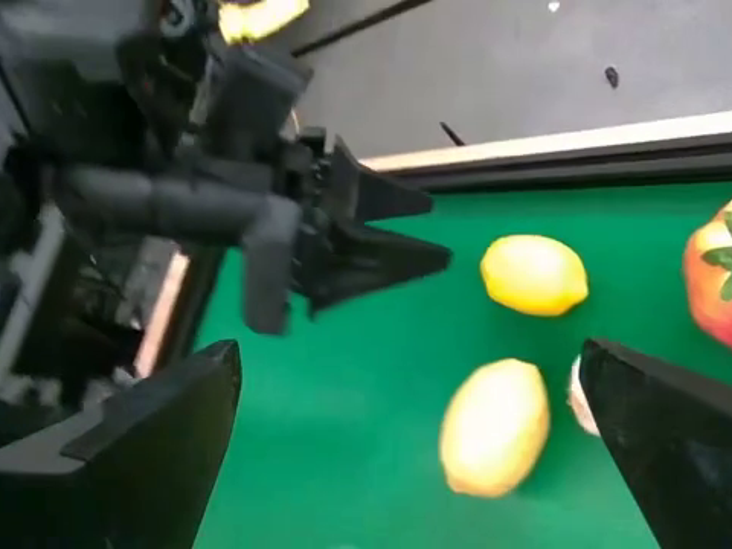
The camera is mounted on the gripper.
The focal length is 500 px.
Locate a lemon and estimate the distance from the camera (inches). x=534, y=275, 11.2 in
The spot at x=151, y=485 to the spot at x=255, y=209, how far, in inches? around 7.5 in
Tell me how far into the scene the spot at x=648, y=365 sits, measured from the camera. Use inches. around 3.5 in
